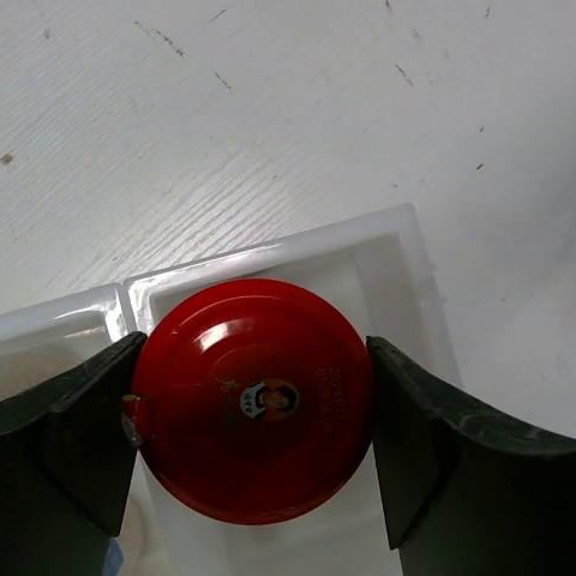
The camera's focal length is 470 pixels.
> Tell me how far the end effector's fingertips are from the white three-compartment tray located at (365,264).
Distance from the fingertips to the white three-compartment tray: 135 mm.
